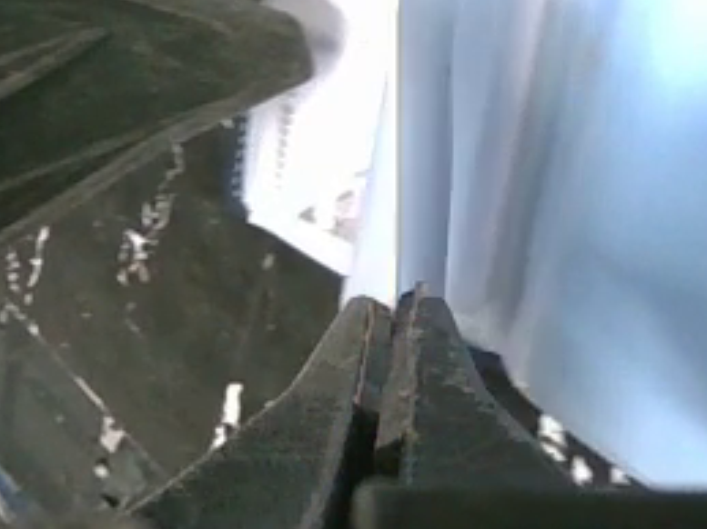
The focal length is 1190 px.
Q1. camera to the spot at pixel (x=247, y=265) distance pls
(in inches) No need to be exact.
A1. ~10 inches

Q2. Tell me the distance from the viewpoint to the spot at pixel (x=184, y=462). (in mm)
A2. ~298 millimeters

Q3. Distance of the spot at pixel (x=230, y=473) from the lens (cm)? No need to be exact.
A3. ~9 centimeters

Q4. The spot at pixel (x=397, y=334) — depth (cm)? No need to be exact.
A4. ~13 centimeters

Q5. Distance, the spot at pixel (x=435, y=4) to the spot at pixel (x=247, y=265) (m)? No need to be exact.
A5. ~0.09 meters

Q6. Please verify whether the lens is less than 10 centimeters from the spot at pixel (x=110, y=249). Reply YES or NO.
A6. NO

